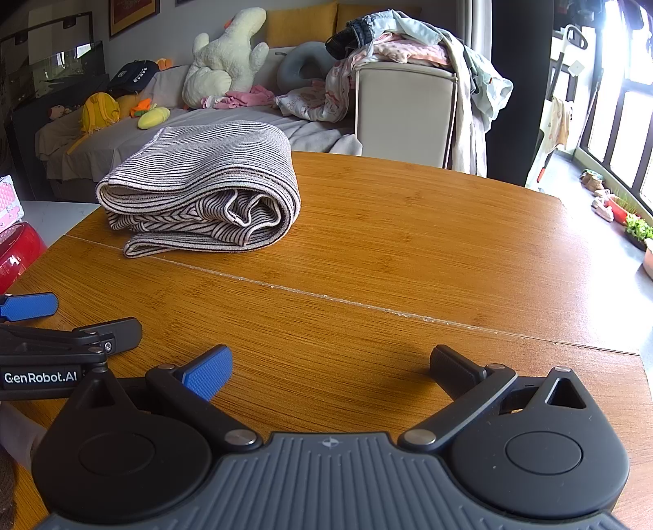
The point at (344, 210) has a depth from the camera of 27.4 cm.
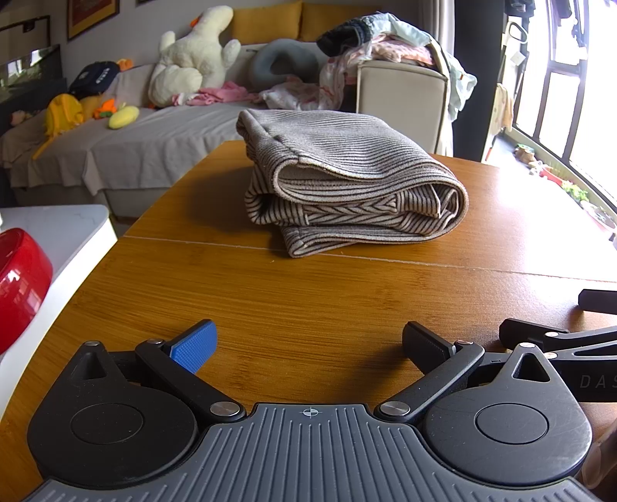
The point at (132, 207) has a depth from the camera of 107.2 cm.
